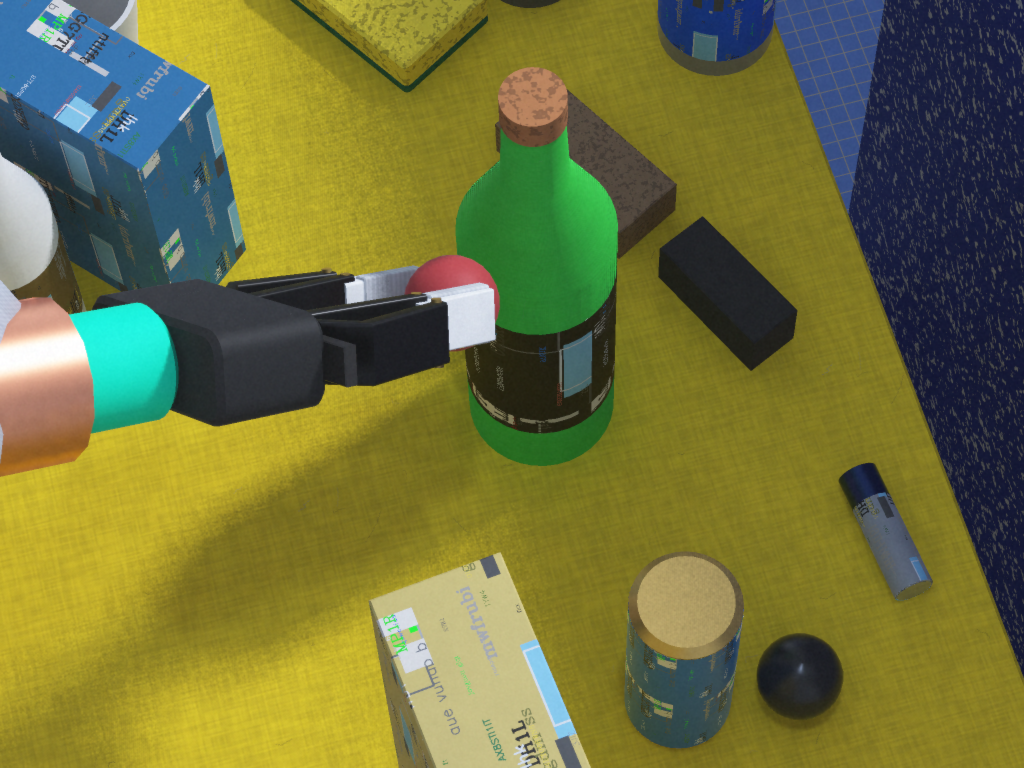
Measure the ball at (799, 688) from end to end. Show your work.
True size: about 4.2 cm
Endpoints: (799, 633), (799, 719)
Apparent size = 719 - 633 = 86 px
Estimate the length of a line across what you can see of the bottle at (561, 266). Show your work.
True size: about 6.5 cm
Endpoints: (483, 266), (616, 266)
Apparent size = 616 - 483 = 133 px
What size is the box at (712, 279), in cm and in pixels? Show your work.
True size: about 8.0 cm
Endpoints: (672, 239), (780, 347)
Apparent size = sqrt((780 - 672)^2 + (347 - 239)^2) = 153 px
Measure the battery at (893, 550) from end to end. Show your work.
True size: about 7.3 cm
Endpoints: (853, 467), (916, 595)
Apparent size = sqrt((916 - 853)^2 + (595 - 467)^2) = 143 px
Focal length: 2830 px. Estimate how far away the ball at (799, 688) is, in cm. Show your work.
Depth = focal length * true size / apparent size = 2830 * 4.2 / 86 = 138.2 cm
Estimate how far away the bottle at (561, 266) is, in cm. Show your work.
Depth = focal length * true size / apparent size = 2830 * 6.5 / 133 = 138.3 cm
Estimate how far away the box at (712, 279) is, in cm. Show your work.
Depth = focal length * true size / apparent size = 2830 * 8.0 / 153 = 148.0 cm
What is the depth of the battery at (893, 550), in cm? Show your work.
Depth = focal length * true size / apparent size = 2830 * 7.3 / 143 = 144.5 cm
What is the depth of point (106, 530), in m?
1.461
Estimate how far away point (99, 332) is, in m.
1.134
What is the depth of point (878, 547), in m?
1.429
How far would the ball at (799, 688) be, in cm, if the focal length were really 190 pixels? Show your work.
Depth = focal length * true size / apparent size = 190 * 4.2 / 86 = 9.3 cm
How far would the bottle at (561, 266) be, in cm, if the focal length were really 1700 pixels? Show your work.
Depth = focal length * true size / apparent size = 1700 * 6.5 / 133 = 83.1 cm
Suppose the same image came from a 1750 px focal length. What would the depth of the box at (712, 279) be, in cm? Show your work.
Depth = focal length * true size / apparent size = 1750 * 8.0 / 153 = 91.5 cm
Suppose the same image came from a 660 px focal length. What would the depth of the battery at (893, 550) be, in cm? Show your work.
Depth = focal length * true size / apparent size = 660 * 7.3 / 143 = 33.7 cm
